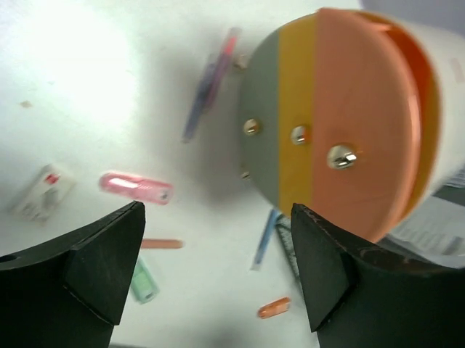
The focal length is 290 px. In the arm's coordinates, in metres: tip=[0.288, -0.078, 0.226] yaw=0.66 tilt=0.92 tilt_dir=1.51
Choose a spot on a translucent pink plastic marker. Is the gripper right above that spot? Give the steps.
Translucent pink plastic marker: at (141, 188)
Where the gripper would land: (94, 156)
Error right in the image ≈ 0.045 m
Error up in the image ≈ -0.043 m
Image right, in the arm's axes = (cos(yaw), sin(yaw)) = (cos(0.66), sin(0.66)) = (0.790, 0.613)
Image up, in the arm's axes = (-sin(yaw), cos(yaw)) = (-0.613, 0.790)
Move = error right × image right + error up × image up = 0.045 × (0.790, 0.613) + (-0.043) × (-0.613, 0.790) = (0.062, -0.006) m
Target = tip + move = (0.288, -0.078) + (0.062, -0.006) = (0.350, -0.084) m
Distance to move = √(0.062² + (-0.006)²) = 0.062 m
Lined up (within 0.02 m)? 0.062 ≥ 0.02, so no
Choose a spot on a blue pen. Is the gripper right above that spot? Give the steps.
Blue pen: at (269, 233)
Where the gripper would land: (94, 156)
Error right in the image ≈ 0.276 m
Error up in the image ≈ -0.171 m
Image right, in the arm's axes = (cos(yaw), sin(yaw)) = (cos(0.66), sin(0.66)) = (0.790, 0.613)
Image up, in the arm's axes = (-sin(yaw), cos(yaw)) = (-0.613, 0.790)
Move = error right × image right + error up × image up = 0.276 × (0.790, 0.613) + (-0.171) × (-0.613, 0.790) = (0.323, 0.034) m
Target = tip + move = (0.288, -0.078) + (0.323, 0.034) = (0.611, -0.044) m
Distance to move = √(0.323² + 0.034²) = 0.325 m
Lined up (within 0.02 m)? 0.325 ≥ 0.02, so no
